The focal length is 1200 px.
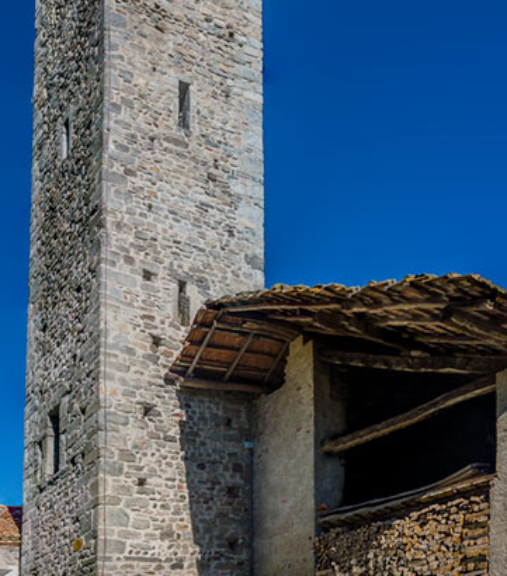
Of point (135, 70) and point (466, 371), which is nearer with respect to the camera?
point (466, 371)

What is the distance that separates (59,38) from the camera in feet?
64.4

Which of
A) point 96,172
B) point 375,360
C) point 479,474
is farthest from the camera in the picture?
point 96,172

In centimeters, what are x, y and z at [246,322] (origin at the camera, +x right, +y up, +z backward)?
(-9, -44, -1595)

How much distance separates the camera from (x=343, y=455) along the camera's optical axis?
15999 mm

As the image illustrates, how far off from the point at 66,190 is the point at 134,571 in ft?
19.3

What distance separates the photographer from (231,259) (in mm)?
18427

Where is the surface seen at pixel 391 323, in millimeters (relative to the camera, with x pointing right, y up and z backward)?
(1532, -387, -13416)

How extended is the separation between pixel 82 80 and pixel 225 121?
2349 millimetres

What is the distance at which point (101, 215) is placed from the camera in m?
17.2

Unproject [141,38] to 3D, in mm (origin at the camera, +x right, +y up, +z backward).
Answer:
(-1733, 3842, -18148)

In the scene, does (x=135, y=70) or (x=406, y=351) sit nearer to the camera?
(x=406, y=351)

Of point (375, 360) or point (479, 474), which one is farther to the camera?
point (375, 360)

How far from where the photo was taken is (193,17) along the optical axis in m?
18.9

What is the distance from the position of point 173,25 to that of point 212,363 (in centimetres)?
545

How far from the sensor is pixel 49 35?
20088mm

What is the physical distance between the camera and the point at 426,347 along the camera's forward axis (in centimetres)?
1385

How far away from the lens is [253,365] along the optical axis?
17.3 metres

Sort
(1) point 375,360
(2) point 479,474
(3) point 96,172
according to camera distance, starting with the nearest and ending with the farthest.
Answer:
(2) point 479,474
(1) point 375,360
(3) point 96,172

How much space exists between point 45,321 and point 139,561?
173 inches

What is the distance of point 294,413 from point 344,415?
72cm

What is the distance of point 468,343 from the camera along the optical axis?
12653 mm

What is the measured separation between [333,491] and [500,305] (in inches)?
209
